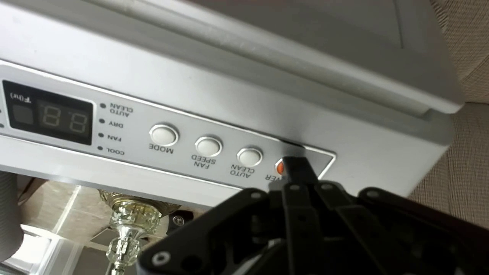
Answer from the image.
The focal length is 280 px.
Which horizontal direction does the MODE button take toward the dark display in this image, right or left?
Options: left | right
-> left
So the gripper opens to 2.7 centimetres. Is the MODE button narrow enough for it?
Options: No | Yes
-> Yes
